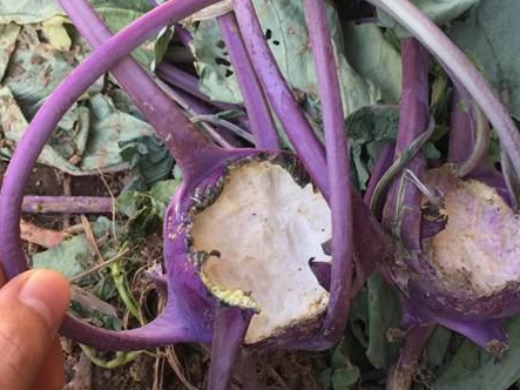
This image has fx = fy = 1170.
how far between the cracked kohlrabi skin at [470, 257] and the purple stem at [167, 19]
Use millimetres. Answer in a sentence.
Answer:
In the real scene, the cracked kohlrabi skin at [470, 257] and the purple stem at [167, 19] are separated by 135 millimetres, point to point.
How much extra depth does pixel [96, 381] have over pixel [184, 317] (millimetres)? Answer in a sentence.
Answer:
From the camera, pixel [96, 381] is more distant than pixel [184, 317] by 70 millimetres.
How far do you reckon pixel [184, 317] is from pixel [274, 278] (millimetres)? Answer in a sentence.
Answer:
The distance from pixel [184, 317] to pixel [274, 278] is 32 millimetres.
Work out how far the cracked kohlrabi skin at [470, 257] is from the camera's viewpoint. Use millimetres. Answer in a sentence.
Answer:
The range from the camera to the cracked kohlrabi skin at [470, 257] is 411 millimetres.
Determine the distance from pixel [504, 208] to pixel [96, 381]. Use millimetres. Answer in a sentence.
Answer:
From pixel [504, 208] to pixel [96, 381] it is 172 millimetres.
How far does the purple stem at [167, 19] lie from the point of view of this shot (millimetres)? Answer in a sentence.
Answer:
The camera is separated from the purple stem at [167, 19] by 366 millimetres.
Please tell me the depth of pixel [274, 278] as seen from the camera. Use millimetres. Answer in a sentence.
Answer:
From the viewpoint of this photo, pixel [274, 278] is 387 millimetres away.
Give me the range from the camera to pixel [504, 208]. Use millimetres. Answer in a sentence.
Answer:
The depth at pixel [504, 208] is 411 millimetres.
